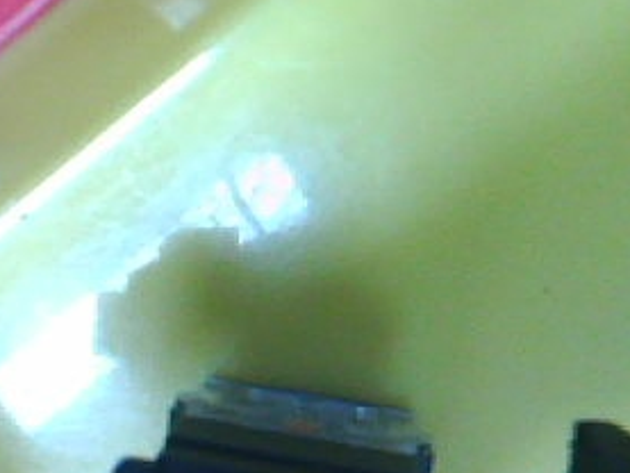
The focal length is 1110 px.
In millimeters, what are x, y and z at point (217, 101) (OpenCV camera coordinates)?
(-14, -19, 155)

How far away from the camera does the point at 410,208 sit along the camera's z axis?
0.509 feet

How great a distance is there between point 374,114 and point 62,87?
4.3 cm

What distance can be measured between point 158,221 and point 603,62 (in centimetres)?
6.4

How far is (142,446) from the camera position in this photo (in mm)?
161

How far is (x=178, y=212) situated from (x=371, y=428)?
0.132ft

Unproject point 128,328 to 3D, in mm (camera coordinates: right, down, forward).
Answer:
(-27, 13, 159)

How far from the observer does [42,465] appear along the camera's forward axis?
0.162m

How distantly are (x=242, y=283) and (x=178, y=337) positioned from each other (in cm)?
1.2

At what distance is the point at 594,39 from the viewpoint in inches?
5.94

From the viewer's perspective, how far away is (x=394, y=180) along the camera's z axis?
0.155 m

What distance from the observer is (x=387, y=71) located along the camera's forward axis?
15.3 centimetres

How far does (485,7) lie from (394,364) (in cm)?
5.1

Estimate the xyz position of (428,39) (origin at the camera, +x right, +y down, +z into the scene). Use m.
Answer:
(0.015, -0.027, 0.152)

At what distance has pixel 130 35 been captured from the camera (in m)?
0.147

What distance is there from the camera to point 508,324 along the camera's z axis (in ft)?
0.512

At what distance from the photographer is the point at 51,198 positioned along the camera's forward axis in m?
0.157
